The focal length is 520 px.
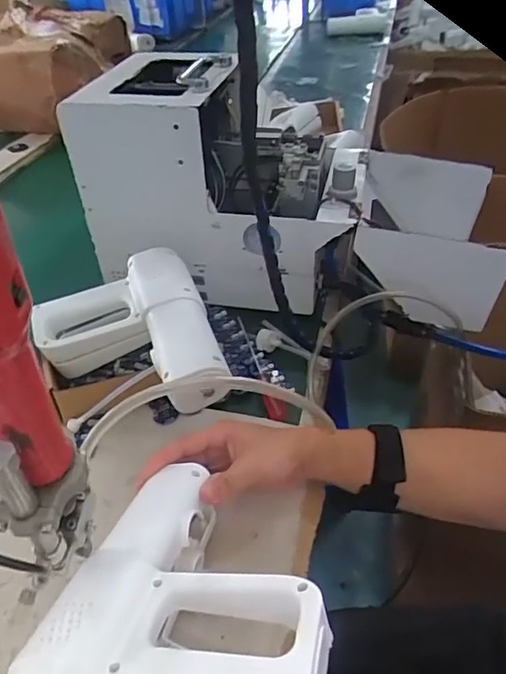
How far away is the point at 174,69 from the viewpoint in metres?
0.730

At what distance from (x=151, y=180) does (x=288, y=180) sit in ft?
0.542

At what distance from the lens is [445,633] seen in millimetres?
527

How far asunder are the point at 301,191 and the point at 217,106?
0.165m

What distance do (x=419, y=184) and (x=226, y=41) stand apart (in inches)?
80.59

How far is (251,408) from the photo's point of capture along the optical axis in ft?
2.080

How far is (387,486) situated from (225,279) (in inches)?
13.70

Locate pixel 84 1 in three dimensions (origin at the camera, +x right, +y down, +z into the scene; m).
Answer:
(-0.773, -1.537, 2.367)

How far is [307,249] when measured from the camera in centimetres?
64.0

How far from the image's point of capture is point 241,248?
0.662 m

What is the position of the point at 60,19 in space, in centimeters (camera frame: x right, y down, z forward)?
(-53.3, -88.0, 142.9)

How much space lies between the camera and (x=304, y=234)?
623 mm

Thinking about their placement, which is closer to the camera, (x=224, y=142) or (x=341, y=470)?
(x=341, y=470)

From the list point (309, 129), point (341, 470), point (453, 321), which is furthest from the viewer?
point (309, 129)

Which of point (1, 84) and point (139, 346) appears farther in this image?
point (1, 84)

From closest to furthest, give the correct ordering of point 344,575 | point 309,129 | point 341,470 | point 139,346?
point 341,470
point 139,346
point 309,129
point 344,575

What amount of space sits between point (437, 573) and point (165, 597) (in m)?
0.699

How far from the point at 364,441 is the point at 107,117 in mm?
443

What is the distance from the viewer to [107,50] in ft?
5.283

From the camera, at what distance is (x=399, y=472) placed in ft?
1.511

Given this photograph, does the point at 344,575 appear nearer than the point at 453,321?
No

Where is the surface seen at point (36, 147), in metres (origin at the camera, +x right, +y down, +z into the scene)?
(-0.532, -0.464, 1.267)

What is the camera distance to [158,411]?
592mm
